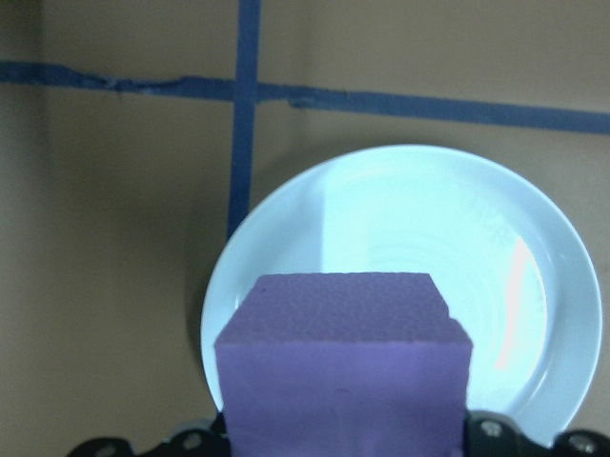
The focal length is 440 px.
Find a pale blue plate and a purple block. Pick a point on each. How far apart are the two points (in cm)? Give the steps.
Pale blue plate: at (495, 257), depth: about 21.6 cm
Purple block: at (344, 367), depth: about 11.3 cm
Gap in the image plane: about 8.5 cm
Depth gap = 21.6 - 11.3 = 10.3 cm
Straight-line distance = sqrt(gap in the image plane^2 + depth gap^2) = sqrt(8.5^2 + 10.3^2) = 13.4 cm
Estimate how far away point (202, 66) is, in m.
0.20
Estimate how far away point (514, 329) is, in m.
0.22
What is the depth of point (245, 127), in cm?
20.9
